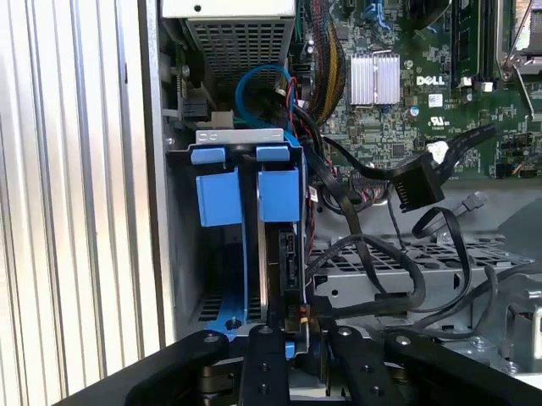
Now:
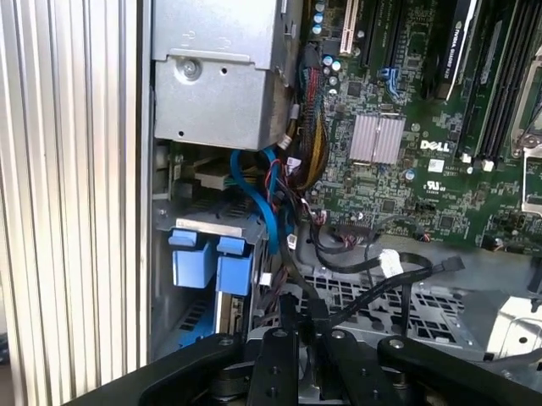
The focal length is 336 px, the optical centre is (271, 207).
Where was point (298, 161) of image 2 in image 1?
[304, 102]
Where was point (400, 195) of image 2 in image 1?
[407, 137]
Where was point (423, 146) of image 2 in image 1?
[419, 83]
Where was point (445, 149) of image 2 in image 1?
[441, 82]
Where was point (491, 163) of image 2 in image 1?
[490, 84]
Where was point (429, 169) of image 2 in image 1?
[430, 105]
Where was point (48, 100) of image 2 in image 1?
out of view
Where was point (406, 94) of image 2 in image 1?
[393, 32]
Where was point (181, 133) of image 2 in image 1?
[198, 7]
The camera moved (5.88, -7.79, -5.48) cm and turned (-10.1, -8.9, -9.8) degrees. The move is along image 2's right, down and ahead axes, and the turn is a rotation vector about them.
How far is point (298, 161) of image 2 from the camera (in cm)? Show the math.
Same point in image 1: (304, 102)
Lens distortion: small
Corrected for the turn = (304, 102) rotated by (10.1, 8.9, 9.8) degrees = (387, 41)
Shift in y = 41 - 161 = -120 px
Pixels from centre = 41 - 207 = -166 px
Depth = (focal length × move down - pixels from centre × move ahead) / shift = (336 × (-7.79) - (-166) × (-5.48)) / (-120) = (-2617.44 - 909.68) / (-120) = -3527.12 / (-120) = 29.4 cm
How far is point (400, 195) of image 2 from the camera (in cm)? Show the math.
Same point in image 1: (407, 137)
Lens distortion: small
Corrected for the turn = (407, 137) rotated by (10.1, 8.9, 9.8) degrees = (499, 96)
Shift in x = 499 - 400 = 99 px
Pixels from centre = 499 - 271 = 228 px
Depth = (focal length × move right - pixels from centre × move ahead) / shift = (336 × 5.88 - 228 × (-5.48)) / 99 = (1975.68 - (-1249.44)) / 99 = 3225.12 / 99 = 32.6 cm
